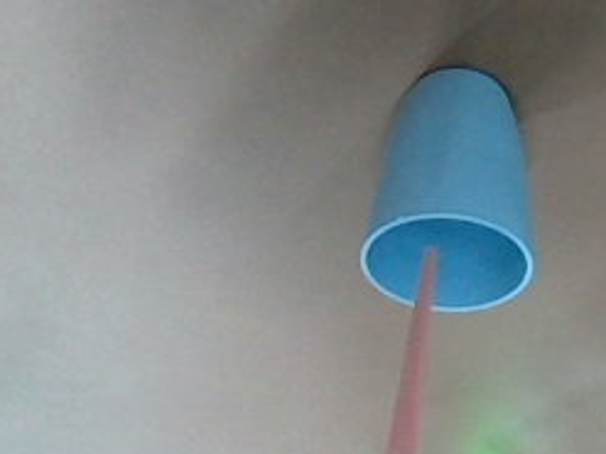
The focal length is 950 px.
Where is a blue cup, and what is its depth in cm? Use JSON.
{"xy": [452, 185], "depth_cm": 40.6}
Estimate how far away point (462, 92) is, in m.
0.462
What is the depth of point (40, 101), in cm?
52.2
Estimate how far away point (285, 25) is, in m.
0.467
